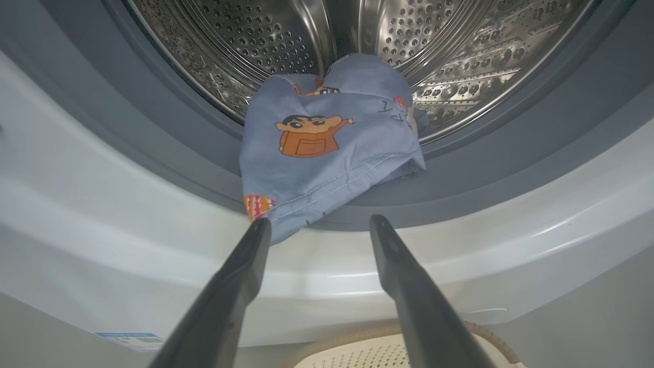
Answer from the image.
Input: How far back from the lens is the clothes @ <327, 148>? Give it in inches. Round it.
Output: 6 inches
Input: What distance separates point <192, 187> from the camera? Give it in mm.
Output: 144 millimeters
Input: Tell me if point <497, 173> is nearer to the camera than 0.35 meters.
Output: Yes
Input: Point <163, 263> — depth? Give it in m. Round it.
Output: 0.17 meters
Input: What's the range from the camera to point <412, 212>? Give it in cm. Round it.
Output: 17 centimeters
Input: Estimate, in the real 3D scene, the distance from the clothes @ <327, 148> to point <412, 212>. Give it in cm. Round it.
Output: 8 centimeters
